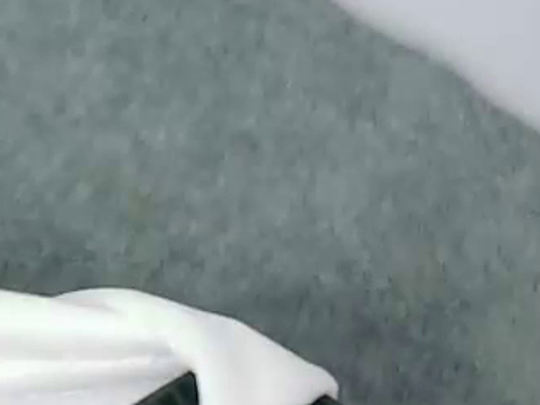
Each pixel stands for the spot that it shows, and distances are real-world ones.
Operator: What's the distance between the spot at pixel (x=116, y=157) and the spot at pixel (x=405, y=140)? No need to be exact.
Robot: Roughly 5 inches
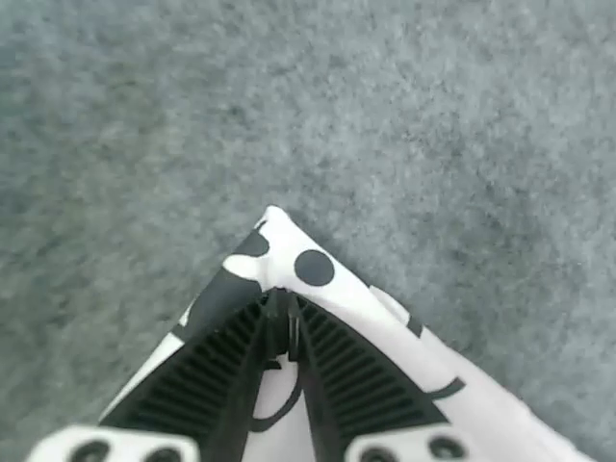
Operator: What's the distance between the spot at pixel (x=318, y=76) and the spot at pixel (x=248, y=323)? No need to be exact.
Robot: Roughly 3 inches
